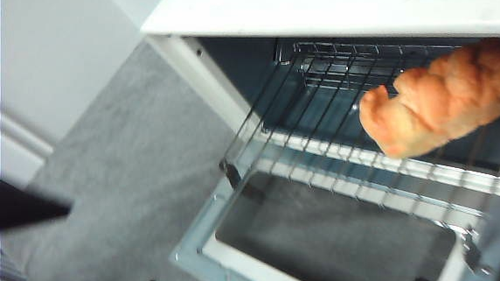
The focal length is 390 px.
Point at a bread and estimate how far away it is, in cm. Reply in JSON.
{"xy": [465, 89], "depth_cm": 25.3}
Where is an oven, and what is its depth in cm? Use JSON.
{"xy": [317, 231], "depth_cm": 40.0}
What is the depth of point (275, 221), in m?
0.430
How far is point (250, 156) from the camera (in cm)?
49.7
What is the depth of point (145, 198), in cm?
55.3
